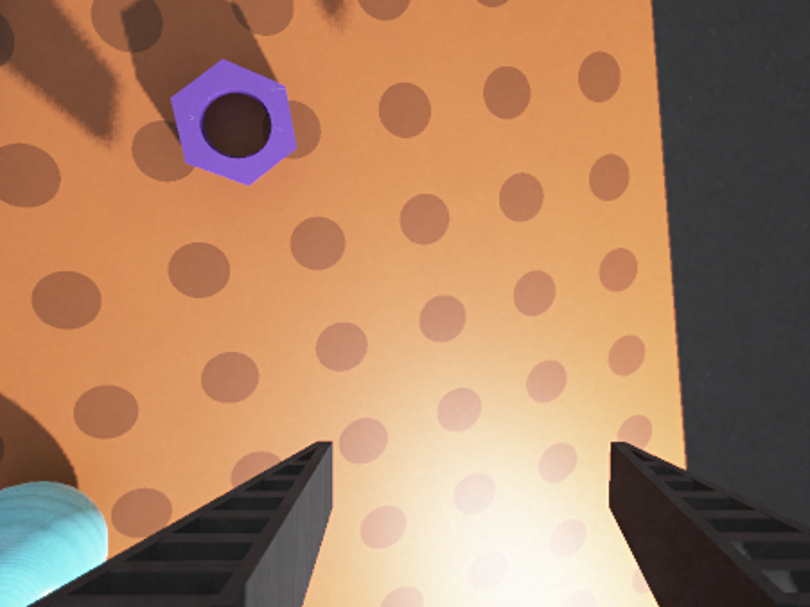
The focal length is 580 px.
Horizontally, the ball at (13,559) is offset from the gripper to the left.
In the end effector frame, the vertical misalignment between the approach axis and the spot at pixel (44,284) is 46 millimetres up.
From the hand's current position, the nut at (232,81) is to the left.
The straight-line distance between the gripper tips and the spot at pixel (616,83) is 158 millimetres.
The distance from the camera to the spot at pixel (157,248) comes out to 187 millimetres.
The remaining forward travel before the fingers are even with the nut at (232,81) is 27 millimetres.
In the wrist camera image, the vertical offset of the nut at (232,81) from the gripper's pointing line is 106 millimetres up.
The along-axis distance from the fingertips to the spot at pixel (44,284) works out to 35 millimetres.
